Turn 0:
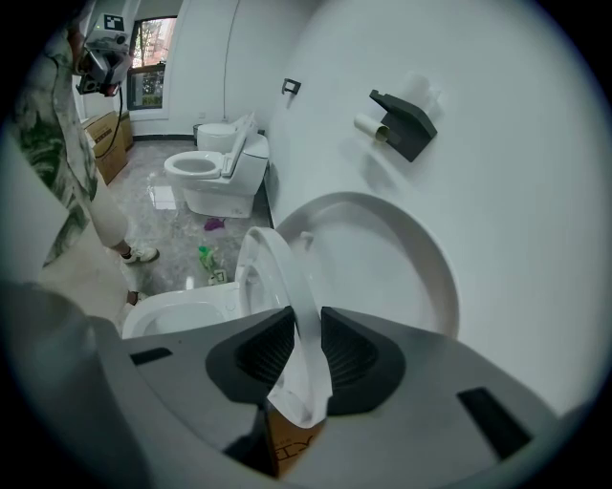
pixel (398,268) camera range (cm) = 17
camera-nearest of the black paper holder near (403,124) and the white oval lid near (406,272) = white oval lid
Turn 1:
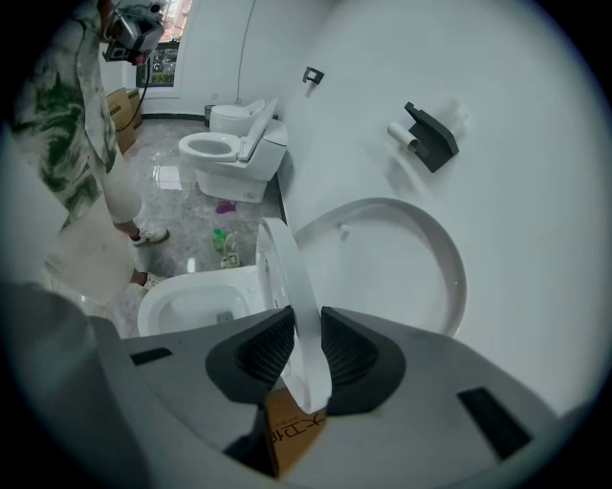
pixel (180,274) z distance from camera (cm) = 74
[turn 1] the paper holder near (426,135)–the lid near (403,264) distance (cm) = 41
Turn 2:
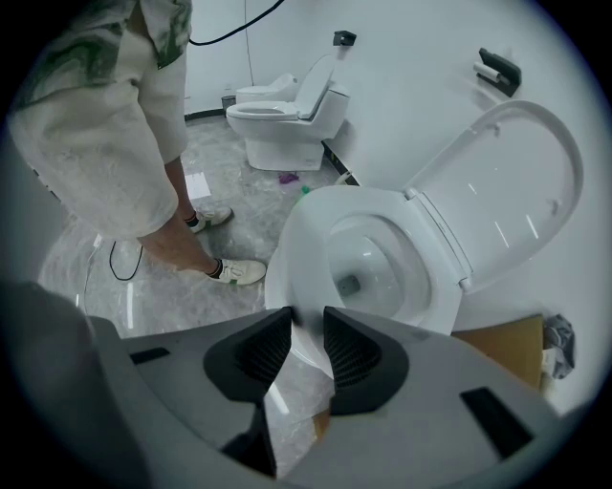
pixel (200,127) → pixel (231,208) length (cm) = 154
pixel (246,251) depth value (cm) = 71
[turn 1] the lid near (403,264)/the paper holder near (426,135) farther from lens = paper holder
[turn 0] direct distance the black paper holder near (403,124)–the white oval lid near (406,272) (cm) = 39
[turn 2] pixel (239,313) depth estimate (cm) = 56
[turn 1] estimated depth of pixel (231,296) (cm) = 55
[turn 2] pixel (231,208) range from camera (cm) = 81
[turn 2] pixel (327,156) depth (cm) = 132
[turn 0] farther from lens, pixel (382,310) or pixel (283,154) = pixel (283,154)
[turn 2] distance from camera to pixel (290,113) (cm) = 72
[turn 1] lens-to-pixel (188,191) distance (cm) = 100
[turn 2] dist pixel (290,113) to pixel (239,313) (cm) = 114
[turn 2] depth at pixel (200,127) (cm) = 126
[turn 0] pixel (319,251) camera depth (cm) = 28
